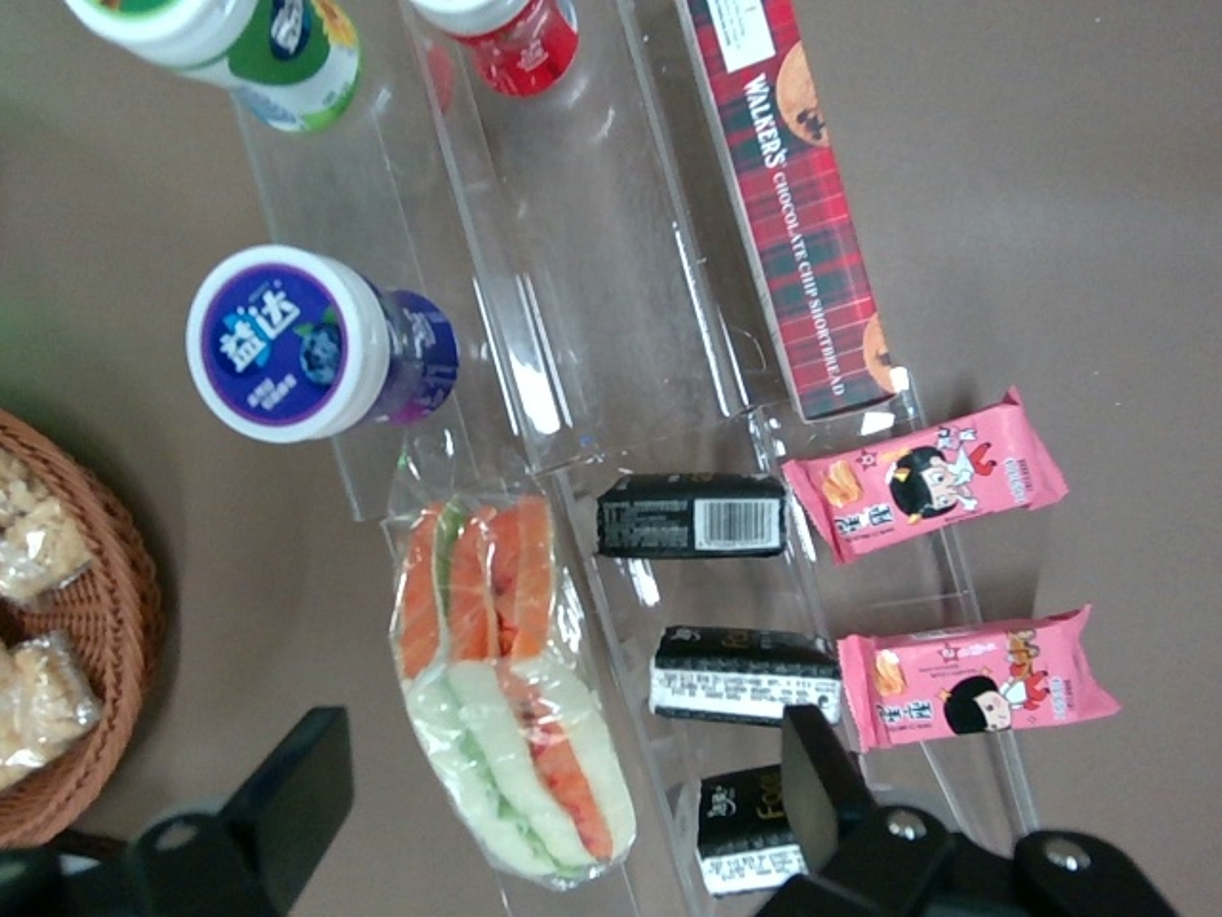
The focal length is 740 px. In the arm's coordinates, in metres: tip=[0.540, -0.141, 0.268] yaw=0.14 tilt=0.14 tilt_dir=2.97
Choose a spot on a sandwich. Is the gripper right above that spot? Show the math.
Sandwich: at (501, 690)
Going straight down, the gripper lands at: (670, 511)
Offset right in the image ~ -0.026 m
Offset up in the image ~ -0.010 m
Image right, in the arm's axes = (cos(yaw), sin(yaw)) = (cos(0.14), sin(0.14)) = (0.990, 0.140)
Image up, in the arm's axes = (-sin(yaw), cos(yaw)) = (-0.140, 0.990)
Move = offset right * image right + offset up * image up = -0.026 * (0.990, 0.140) + (-0.010) * (-0.140, 0.990) = (-0.024, -0.014) m
Goal = tip + move = (0.540, -0.141) + (-0.024, -0.014) = (0.516, -0.155) m
Length of the move = sqrt((-0.024)**2 + (-0.014)**2) = 0.028 m
Lined up (within 0.02 m)? 0.028 >= 0.02, so no
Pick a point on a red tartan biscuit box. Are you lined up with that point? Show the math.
Red tartan biscuit box: at (793, 211)
Going straight down, the gripper lands at: (670, 511)
Offset right in the image ~ 0.060 m
Offset up in the image ~ 0.140 m
Image right, in the arm's axes = (cos(yaw), sin(yaw)) = (cos(0.14), sin(0.14)) = (0.990, 0.140)
Image up, in the arm's axes = (-sin(yaw), cos(yaw)) = (-0.140, 0.990)
Move = offset right * image right + offset up * image up = 0.060 * (0.990, 0.140) + 0.140 * (-0.140, 0.990) = (0.040, 0.147) m
Goal = tip + move = (0.540, -0.141) + (0.040, 0.147) = (0.580, 0.006) m
Length of the move = sqrt(0.040**2 + 0.147**2) = 0.152 m
Lined up (within 0.02 m)? 0.152 >= 0.02, so no
